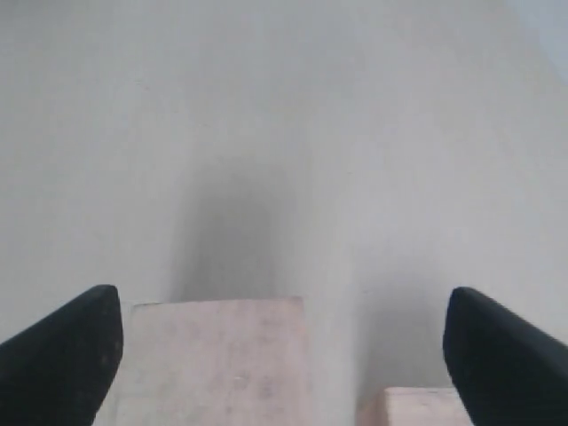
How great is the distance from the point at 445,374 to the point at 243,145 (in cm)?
22.2

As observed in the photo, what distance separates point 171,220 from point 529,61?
40.4 cm

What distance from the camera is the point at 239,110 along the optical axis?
0.389m

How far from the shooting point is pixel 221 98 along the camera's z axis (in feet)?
1.302

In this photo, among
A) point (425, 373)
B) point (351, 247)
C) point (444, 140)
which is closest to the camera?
point (425, 373)

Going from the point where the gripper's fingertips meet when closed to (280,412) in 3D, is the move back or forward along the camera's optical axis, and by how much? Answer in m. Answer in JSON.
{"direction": "forward", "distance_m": 0.055}

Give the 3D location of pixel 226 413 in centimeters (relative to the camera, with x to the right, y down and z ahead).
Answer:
(-2.2, 8.5, 17.3)

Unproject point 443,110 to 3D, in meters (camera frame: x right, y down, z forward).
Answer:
(0.150, -0.079, 0.410)

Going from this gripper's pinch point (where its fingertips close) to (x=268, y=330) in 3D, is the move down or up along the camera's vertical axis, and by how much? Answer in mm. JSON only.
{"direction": "down", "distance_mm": 28}

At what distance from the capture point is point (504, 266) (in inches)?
12.45

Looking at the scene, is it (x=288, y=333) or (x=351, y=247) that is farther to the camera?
(x=351, y=247)

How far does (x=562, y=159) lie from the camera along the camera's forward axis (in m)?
0.384

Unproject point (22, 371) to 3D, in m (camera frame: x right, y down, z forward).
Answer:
(-0.045, 0.030, 0.076)

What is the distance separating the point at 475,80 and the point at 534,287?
8.76 inches

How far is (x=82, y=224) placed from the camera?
12.12 inches

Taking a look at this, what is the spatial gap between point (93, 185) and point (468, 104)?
13.33 inches

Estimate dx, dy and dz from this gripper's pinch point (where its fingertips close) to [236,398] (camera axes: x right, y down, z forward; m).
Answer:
(-0.018, 0.050, 0.056)

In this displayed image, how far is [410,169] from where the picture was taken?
363 millimetres

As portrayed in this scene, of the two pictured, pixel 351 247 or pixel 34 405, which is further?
pixel 351 247

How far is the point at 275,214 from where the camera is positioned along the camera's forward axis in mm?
326

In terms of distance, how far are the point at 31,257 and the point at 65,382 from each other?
0.760 feet

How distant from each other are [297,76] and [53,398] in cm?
37.6

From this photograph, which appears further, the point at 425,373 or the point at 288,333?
the point at 425,373

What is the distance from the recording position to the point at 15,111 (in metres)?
0.368

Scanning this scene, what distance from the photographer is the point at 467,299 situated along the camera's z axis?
0.356 feet

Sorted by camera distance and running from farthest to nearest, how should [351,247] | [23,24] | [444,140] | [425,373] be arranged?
[23,24] > [444,140] > [351,247] > [425,373]

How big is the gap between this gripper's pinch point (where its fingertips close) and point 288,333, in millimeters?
79
